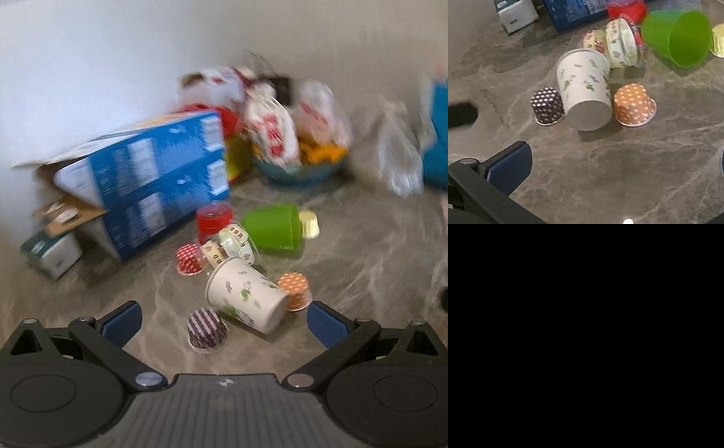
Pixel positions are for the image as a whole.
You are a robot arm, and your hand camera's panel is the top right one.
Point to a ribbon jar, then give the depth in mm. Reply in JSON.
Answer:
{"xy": [623, 43], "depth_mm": 382}

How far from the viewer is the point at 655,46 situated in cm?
38.1

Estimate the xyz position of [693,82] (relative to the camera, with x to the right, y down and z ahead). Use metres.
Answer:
(0.131, -0.035, 0.350)

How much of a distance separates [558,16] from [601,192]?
1.265 feet

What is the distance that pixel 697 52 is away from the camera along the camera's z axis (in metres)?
0.368

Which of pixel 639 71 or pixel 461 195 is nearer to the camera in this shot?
pixel 461 195

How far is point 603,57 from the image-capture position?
0.376 meters

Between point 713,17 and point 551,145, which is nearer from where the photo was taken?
point 551,145

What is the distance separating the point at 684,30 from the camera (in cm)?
35.0

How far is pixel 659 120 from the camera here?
1.079 ft

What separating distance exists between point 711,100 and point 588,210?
0.180 metres

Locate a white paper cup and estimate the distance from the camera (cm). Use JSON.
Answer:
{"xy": [584, 88], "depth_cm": 33.1}

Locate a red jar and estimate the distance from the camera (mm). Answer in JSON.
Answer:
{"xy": [626, 6], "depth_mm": 413}

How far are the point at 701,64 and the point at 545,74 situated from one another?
0.248 meters

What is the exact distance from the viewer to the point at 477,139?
0.429 meters

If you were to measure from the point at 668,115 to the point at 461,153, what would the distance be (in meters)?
0.298

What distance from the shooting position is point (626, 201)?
0.273 m

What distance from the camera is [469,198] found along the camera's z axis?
7.7 centimetres

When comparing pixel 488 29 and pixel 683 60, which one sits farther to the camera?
pixel 488 29

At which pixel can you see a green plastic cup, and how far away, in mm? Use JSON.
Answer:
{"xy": [677, 37], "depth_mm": 353}

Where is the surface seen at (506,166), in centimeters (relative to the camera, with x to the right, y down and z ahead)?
(-3.1, 2.2, 11.4)
